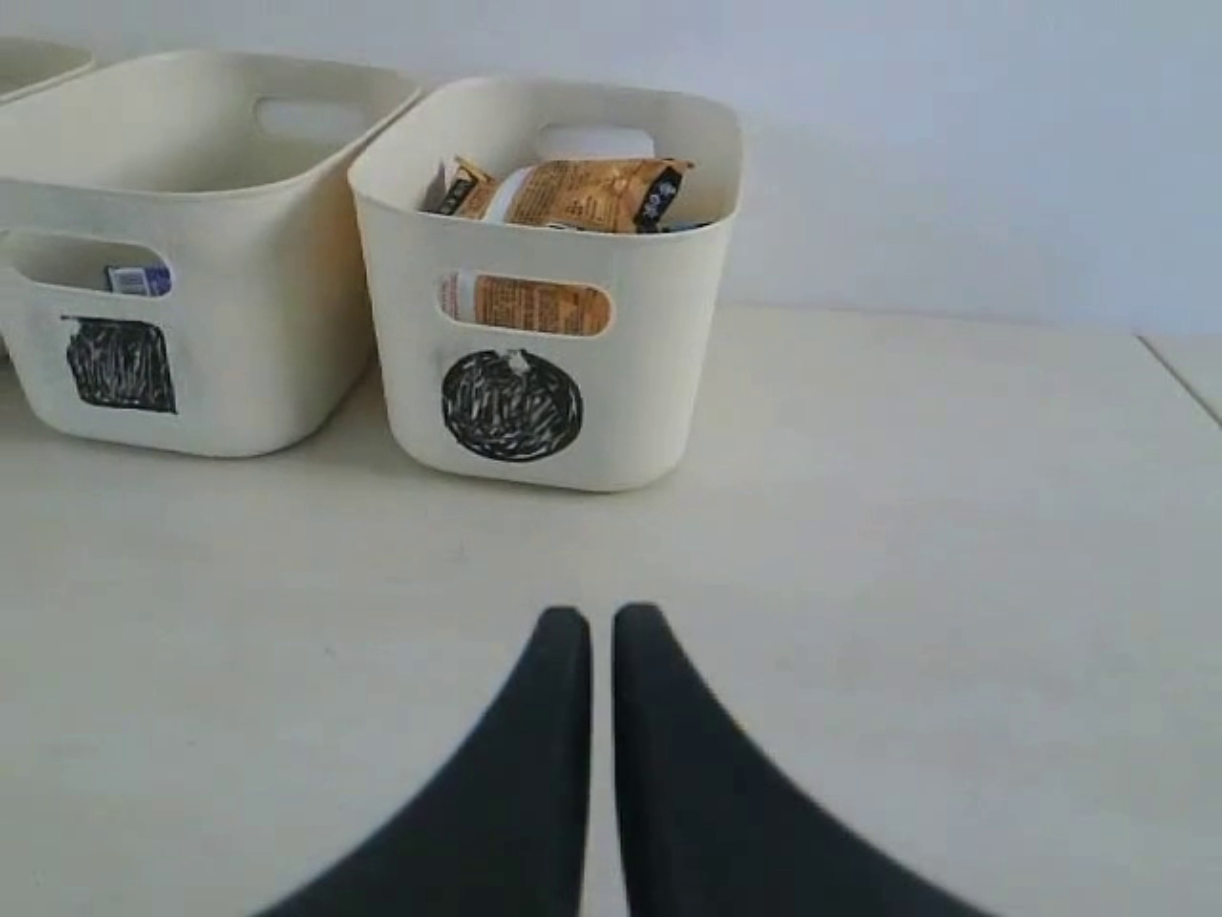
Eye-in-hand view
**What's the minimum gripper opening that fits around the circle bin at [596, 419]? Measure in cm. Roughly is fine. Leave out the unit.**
16

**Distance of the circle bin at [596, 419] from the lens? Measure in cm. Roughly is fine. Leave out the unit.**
44

